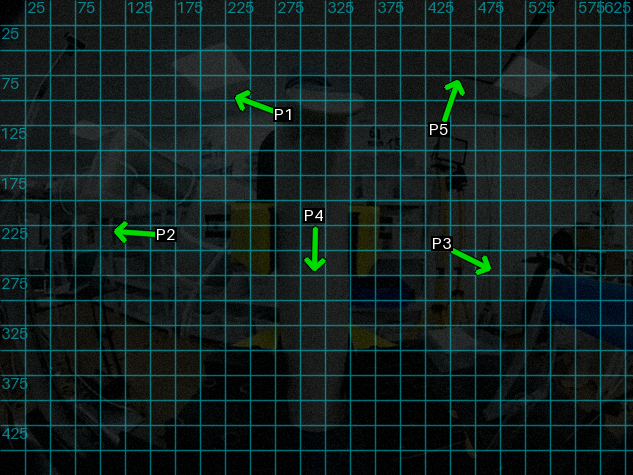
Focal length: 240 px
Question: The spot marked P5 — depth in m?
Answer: 1.72 m

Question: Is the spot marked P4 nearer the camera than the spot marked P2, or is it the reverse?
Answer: the spot marked P4

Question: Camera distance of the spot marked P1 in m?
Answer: 2.26 m

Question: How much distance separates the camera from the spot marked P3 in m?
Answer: 2.07 m

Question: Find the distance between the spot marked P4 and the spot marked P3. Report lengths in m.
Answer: 2.72 m

